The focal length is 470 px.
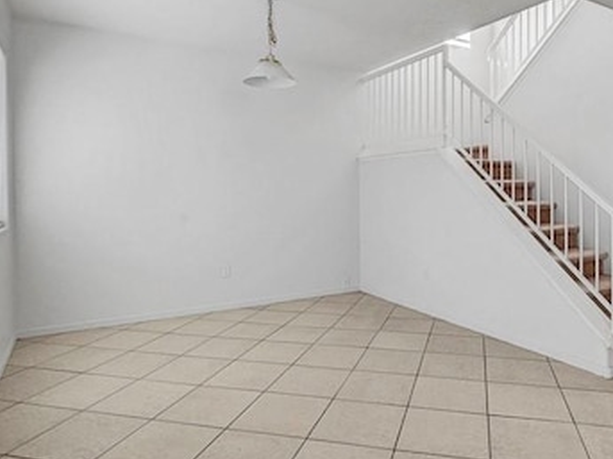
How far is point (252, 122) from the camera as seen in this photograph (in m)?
4.86

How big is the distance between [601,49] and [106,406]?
4.55 metres

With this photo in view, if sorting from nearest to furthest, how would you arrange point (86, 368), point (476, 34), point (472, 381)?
point (472, 381), point (86, 368), point (476, 34)

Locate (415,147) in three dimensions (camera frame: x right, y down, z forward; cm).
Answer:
(113, -85, 465)

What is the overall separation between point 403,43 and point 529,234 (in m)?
2.17

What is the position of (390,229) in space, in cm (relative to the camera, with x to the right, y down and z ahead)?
(92, -1, 491)

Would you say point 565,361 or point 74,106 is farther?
point 74,106

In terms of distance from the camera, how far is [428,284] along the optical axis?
4380 millimetres

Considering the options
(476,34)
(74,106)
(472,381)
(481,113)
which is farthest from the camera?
(476,34)

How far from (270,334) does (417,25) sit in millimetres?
2857

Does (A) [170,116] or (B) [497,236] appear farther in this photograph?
(A) [170,116]

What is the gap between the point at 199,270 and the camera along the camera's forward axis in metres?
4.75

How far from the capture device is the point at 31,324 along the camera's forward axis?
4.21 metres

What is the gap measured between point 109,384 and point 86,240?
159 cm

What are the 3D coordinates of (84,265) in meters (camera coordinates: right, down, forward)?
(-1.83, 0.28, 4.33)

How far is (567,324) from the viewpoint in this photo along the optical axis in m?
3.00

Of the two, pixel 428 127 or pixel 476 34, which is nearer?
pixel 428 127

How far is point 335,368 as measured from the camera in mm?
3211

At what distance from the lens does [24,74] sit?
401cm

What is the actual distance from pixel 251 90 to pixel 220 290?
2.03m

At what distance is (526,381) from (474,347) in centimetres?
65

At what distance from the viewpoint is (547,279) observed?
10.3ft

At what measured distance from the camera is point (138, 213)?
4.48 meters
